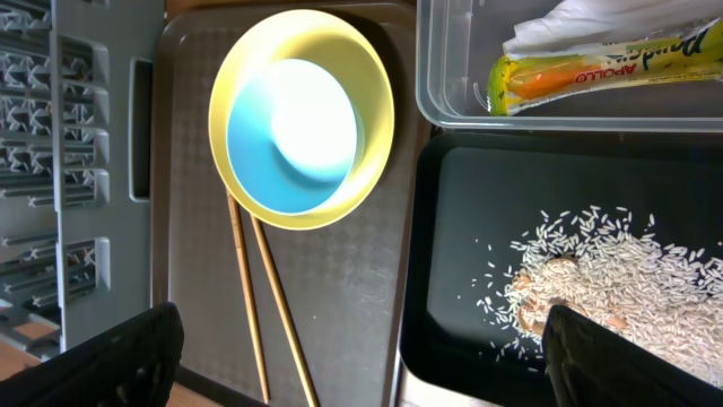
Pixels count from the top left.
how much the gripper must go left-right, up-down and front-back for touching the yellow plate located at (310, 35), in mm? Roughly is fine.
left by 43 mm / up by 71 mm / forward by 271 mm

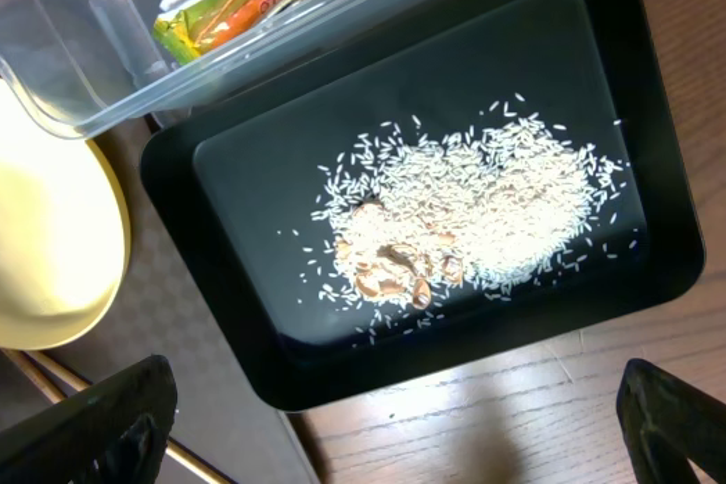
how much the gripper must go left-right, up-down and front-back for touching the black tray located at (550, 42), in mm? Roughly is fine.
right by 86 mm / up by 64 mm / forward by 194 mm

